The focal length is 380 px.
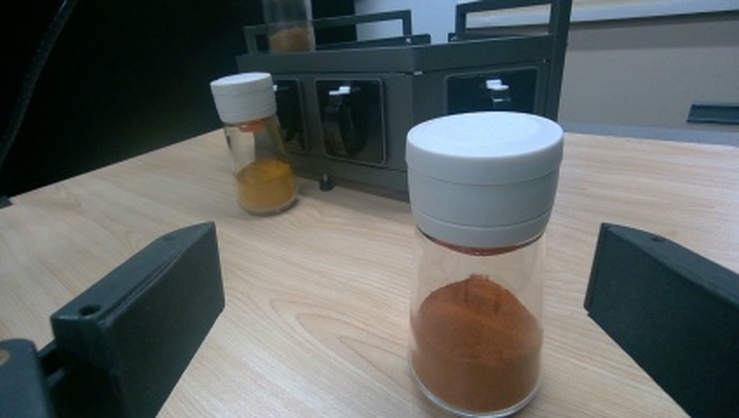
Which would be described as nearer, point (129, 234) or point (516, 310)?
point (516, 310)

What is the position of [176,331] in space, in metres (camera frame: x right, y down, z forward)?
(-0.037, 0.024, 0.073)

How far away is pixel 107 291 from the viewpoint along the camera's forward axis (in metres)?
0.061

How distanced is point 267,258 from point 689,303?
0.338 meters

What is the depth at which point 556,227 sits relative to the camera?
1.196 ft

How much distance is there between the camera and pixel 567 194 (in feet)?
1.395

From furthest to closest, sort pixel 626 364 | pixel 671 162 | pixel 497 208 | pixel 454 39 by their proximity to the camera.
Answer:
pixel 454 39 > pixel 671 162 > pixel 626 364 > pixel 497 208

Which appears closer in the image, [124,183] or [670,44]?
[124,183]

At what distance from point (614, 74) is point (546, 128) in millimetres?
1625

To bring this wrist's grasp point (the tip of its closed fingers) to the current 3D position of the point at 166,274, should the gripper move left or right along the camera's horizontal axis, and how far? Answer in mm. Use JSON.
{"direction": "left", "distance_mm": 46}

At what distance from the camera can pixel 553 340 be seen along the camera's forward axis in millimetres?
246

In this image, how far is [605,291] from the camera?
0.288ft

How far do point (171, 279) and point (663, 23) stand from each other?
1743 millimetres

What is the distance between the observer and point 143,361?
0.208ft

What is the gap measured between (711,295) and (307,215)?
40.1cm

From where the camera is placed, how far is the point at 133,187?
0.592 metres

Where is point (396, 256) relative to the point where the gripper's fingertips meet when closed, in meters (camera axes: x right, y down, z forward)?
(0.016, 0.036, 0.235)

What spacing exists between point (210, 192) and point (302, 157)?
0.482 feet

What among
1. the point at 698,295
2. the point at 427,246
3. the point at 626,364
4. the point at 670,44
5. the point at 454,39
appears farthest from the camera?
the point at 670,44

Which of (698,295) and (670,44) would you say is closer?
(698,295)

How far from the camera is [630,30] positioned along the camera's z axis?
1354mm

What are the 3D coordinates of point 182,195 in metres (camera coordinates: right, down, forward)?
(-0.264, -0.020, 0.535)

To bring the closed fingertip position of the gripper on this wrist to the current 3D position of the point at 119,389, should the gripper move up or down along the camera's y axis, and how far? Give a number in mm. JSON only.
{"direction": "down", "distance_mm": 21}

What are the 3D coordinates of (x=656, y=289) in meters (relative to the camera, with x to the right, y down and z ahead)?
(0.057, 0.016, 0.074)

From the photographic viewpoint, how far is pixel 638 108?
57.03 inches

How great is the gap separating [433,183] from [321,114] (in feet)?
1.077

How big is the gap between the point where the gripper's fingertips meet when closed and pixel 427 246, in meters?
0.062
